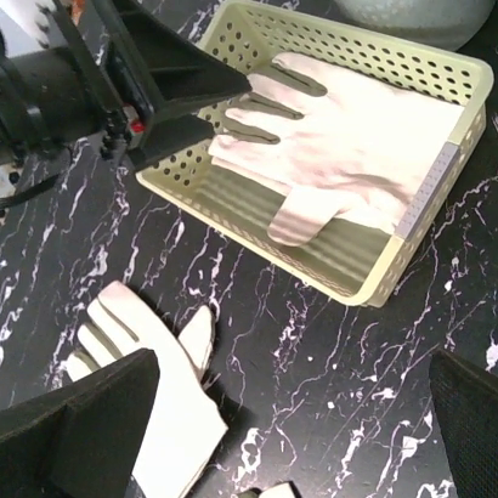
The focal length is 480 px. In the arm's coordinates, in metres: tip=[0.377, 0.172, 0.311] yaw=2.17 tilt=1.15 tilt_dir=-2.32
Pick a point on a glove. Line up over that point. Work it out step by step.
Glove: at (354, 160)
Going straight down, the gripper lands at: (449, 391)
Gap right in the picture ≈ -0.070 m
Gap up in the picture ≈ 0.215 m
Picture right, in the arm's axes = (cos(yaw), sin(yaw)) = (cos(2.17), sin(2.17)) = (-0.564, 0.826)
Picture up, in the arm's axes = (-sin(yaw), cos(yaw)) = (-0.826, -0.564)
Move = gap right × picture right + gap up × picture up = -0.070 × (-0.564, 0.826) + 0.215 × (-0.826, -0.564) = (-0.138, -0.179) m
New position = tip + move = (0.377, 0.172) + (-0.138, -0.179) = (0.239, -0.007) m
Distance to move = √((-0.138)² + (-0.179)²) = 0.226 m
Already lined up (within 0.02 m)? 0.226 ≥ 0.02, so no
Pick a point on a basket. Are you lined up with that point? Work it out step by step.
Basket: at (356, 264)
Going straight down, the gripper lands at: (449, 391)
Gap right in the picture ≈ -0.077 m
Gap up in the picture ≈ 0.119 m
Picture right, in the arm's axes = (cos(yaw), sin(yaw)) = (cos(2.17), sin(2.17)) = (-0.564, 0.826)
Picture up, in the arm's axes = (-sin(yaw), cos(yaw)) = (-0.826, -0.564)
Move = gap right × picture right + gap up × picture up = -0.077 × (-0.564, 0.826) + 0.119 × (-0.826, -0.564) = (-0.055, -0.131) m
New position = tip + move = (0.377, 0.172) + (-0.055, -0.131) = (0.322, 0.041) m
Distance to move = √((-0.055)² + (-0.131)²) = 0.142 m
Lined up (within 0.02 m)? 0.142 ≥ 0.02, so no
